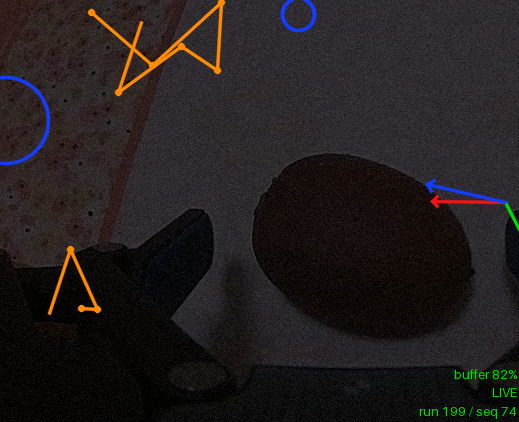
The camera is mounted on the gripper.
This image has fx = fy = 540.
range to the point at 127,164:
221 millimetres
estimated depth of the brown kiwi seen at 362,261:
146 millimetres
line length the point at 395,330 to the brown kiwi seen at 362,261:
34 millimetres
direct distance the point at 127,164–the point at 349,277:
113 millimetres
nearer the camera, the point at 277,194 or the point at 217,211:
the point at 277,194
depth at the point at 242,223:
196 millimetres
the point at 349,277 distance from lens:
148 millimetres
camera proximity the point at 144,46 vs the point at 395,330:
the point at 395,330
